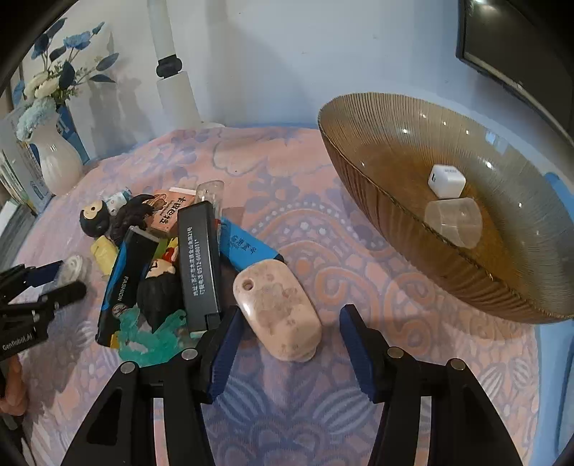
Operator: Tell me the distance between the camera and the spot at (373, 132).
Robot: 185 millimetres.
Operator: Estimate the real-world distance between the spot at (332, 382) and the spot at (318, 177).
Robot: 168 millimetres.
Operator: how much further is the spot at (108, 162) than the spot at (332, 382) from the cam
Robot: 172 millimetres.
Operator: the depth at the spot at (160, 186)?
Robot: 204 millimetres.
